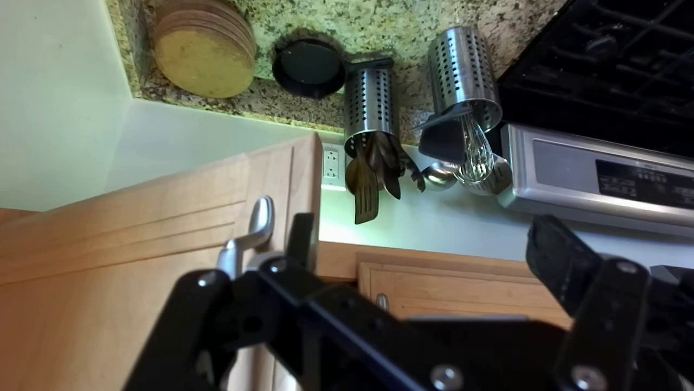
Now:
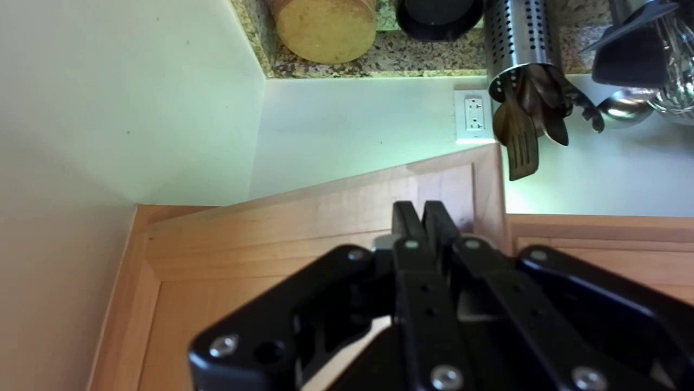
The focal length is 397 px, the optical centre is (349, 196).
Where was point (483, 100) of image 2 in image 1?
[339, 154]
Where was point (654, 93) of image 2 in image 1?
[457, 168]
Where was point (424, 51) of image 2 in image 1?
[293, 103]
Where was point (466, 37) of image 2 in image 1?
[329, 98]
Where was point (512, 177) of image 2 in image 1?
[357, 221]
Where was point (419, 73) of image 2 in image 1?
[288, 121]
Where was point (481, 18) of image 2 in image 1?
[343, 86]
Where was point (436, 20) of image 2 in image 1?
[306, 80]
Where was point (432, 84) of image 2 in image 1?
[298, 132]
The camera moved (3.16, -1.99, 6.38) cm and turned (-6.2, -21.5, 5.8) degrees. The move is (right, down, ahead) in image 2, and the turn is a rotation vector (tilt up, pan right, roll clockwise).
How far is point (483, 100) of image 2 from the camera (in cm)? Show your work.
Match in image 1: (339, 154)
Lens distortion: small
Corrected for the turn = (339, 154) rotated by (6.2, 21.5, -5.8) degrees = (488, 99)
Disparity in x = 488 - 483 = 5 px, too small to triangulate
Depth by eye: about 74.8 cm
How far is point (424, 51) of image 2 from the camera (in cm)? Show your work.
Match in image 1: (293, 103)
Lens distortion: small
Corrected for the turn = (293, 103) rotated by (6.2, 21.5, -5.8) degrees = (433, 53)
Disparity in x = 433 - 424 = 9 px, too small to triangulate
Depth by eye: about 78.8 cm
